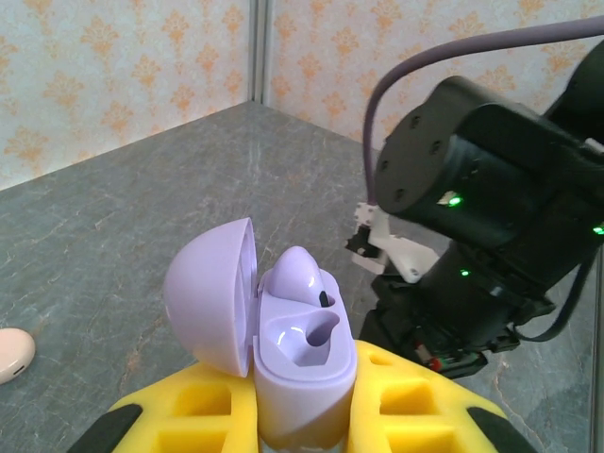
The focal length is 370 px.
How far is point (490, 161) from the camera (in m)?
0.159
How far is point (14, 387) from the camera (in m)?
0.302
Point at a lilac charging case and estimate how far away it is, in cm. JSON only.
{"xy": [286, 320], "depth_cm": 7.9}
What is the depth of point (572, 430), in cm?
32.5
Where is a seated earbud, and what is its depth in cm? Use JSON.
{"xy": [294, 278], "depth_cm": 8.6}
